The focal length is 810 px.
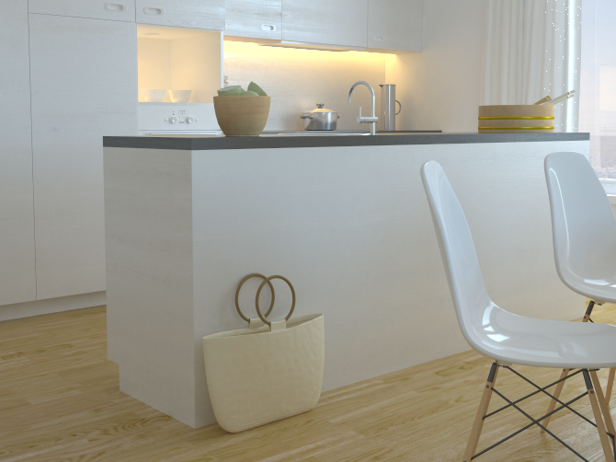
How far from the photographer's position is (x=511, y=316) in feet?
7.22

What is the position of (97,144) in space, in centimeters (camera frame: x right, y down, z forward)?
(-112, -46, 430)

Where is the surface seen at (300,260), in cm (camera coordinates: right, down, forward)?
(-3, 11, 292)

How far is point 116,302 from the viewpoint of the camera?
3035mm

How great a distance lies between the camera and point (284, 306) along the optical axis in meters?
2.89

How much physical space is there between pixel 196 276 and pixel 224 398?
40cm

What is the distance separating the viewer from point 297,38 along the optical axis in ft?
17.7

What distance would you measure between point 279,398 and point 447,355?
42.0 inches

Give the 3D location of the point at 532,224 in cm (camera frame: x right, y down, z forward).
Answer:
(106, -3, 388)

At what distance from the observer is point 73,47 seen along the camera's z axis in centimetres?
415

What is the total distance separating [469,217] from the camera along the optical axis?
3.55 metres

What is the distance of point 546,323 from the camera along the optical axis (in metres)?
2.16

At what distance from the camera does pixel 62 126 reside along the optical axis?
416cm

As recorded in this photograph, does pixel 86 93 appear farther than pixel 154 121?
No

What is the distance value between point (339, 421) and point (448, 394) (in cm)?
50

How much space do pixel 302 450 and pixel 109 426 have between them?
0.66 metres

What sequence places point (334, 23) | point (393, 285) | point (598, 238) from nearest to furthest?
point (598, 238) → point (393, 285) → point (334, 23)

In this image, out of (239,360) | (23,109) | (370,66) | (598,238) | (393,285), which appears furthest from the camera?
(370,66)

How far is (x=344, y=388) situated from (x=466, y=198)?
1011mm

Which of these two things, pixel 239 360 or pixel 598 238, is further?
pixel 598 238

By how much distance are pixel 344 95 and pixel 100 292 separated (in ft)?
8.71

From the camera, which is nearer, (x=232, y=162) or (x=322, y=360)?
(x=232, y=162)

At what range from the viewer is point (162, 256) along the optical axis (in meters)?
2.76
